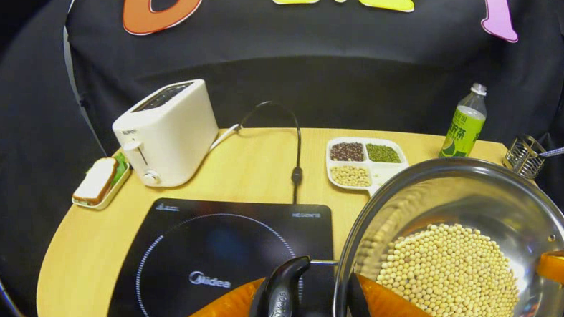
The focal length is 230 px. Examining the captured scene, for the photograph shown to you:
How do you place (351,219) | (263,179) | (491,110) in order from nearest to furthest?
1. (351,219)
2. (263,179)
3. (491,110)

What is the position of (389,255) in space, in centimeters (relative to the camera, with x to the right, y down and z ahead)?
(9.3, 9.7, 16.8)

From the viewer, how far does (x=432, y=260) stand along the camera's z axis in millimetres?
155

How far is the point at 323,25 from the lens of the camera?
0.44 m

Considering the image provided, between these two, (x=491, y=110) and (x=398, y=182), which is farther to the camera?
(x=491, y=110)

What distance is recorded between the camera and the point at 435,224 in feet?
0.60

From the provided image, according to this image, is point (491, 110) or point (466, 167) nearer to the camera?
point (466, 167)

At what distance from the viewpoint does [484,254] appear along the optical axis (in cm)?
14.3

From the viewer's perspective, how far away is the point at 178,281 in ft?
0.65

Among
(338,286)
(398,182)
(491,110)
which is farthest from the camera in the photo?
(491,110)

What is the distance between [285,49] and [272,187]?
0.36m

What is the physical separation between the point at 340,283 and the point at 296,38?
1.762 ft

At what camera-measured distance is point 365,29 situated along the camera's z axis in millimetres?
435

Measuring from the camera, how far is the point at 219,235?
0.25m

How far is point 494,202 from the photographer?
0.513 ft

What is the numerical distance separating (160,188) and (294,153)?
11.06 inches

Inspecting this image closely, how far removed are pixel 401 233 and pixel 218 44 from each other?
0.57 metres

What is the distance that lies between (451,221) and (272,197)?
0.867ft

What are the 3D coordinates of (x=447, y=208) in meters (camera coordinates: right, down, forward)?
(0.163, 0.053, 0.178)

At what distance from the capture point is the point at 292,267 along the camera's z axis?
124 mm

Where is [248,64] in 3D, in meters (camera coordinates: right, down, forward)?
(-0.087, -0.257, 0.509)

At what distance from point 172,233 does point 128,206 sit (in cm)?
19.1

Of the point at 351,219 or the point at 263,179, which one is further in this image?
the point at 263,179
